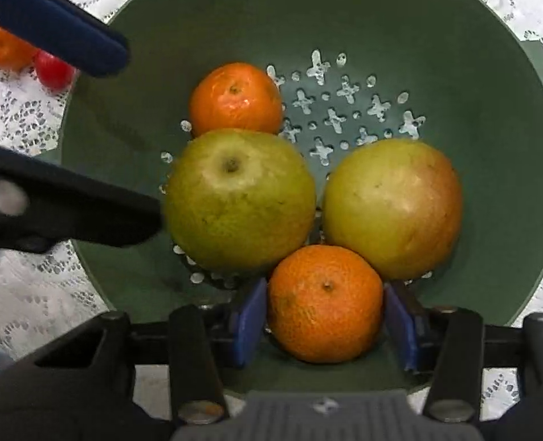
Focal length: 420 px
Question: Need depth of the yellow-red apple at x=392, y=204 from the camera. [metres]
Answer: 0.162

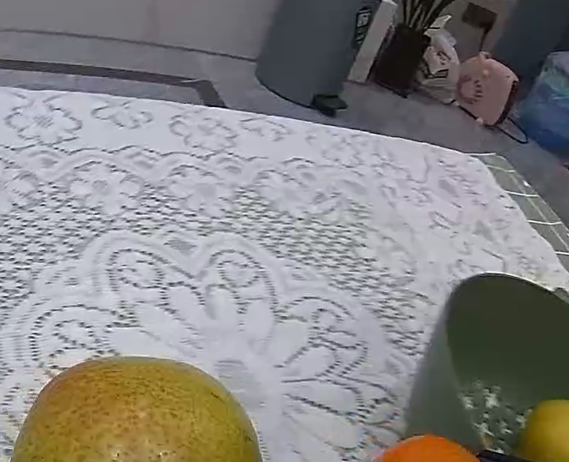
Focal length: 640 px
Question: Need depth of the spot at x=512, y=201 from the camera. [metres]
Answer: 0.726

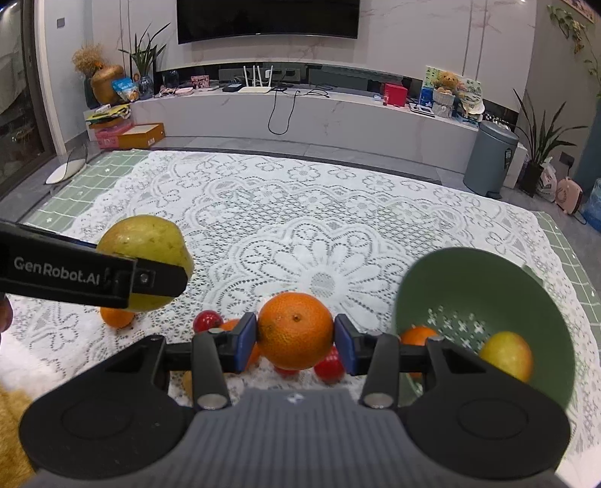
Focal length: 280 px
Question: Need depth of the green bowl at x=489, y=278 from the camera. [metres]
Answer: 0.252

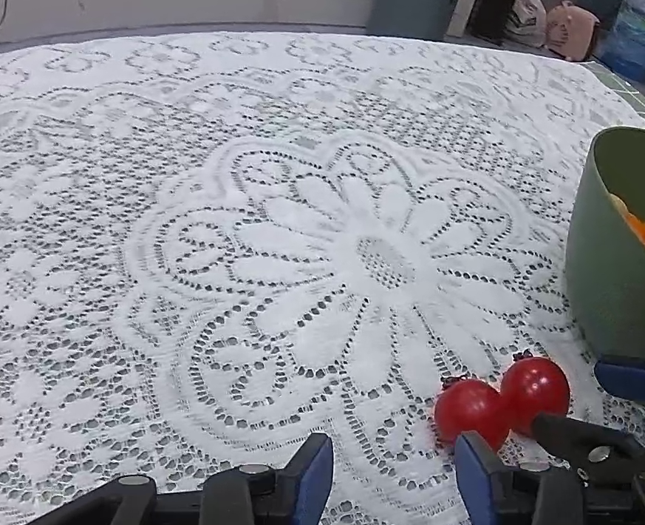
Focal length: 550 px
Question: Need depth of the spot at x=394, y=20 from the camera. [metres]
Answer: 1.588

